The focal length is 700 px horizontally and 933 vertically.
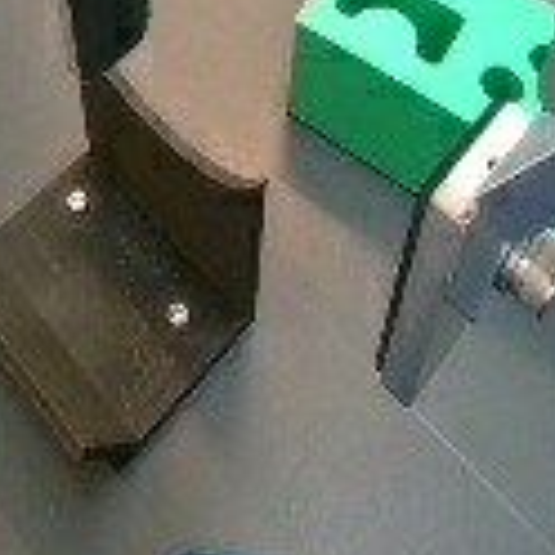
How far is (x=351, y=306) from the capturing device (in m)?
0.35

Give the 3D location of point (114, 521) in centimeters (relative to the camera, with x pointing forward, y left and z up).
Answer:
(29.1, 7.0, -7.8)

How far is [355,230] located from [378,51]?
70 mm

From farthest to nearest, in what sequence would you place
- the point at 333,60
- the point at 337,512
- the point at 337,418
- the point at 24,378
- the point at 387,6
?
1. the point at 387,6
2. the point at 333,60
3. the point at 337,418
4. the point at 337,512
5. the point at 24,378

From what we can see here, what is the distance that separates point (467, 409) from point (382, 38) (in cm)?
14.9

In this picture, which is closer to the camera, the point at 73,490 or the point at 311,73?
the point at 73,490

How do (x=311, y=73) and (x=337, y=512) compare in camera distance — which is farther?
(x=311, y=73)

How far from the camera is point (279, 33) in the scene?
0.45 metres

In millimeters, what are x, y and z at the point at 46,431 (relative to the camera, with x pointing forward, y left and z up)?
(307, 105, -53)

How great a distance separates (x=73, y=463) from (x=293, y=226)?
147 millimetres

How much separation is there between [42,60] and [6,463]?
0.20m

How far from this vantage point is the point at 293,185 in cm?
38.8

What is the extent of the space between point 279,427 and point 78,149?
6.65 inches

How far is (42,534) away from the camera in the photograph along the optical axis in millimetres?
285

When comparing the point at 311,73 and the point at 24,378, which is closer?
the point at 24,378

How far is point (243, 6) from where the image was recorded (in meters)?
0.46

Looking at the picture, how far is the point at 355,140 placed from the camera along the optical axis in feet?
1.30

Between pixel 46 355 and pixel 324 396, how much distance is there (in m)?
0.13

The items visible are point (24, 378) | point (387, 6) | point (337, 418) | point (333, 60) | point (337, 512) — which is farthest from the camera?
point (387, 6)

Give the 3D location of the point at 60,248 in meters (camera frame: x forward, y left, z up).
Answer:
(0.346, 0.110, 0.011)

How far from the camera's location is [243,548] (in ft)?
0.96

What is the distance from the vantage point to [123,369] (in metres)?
0.32

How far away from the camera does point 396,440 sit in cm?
32.2
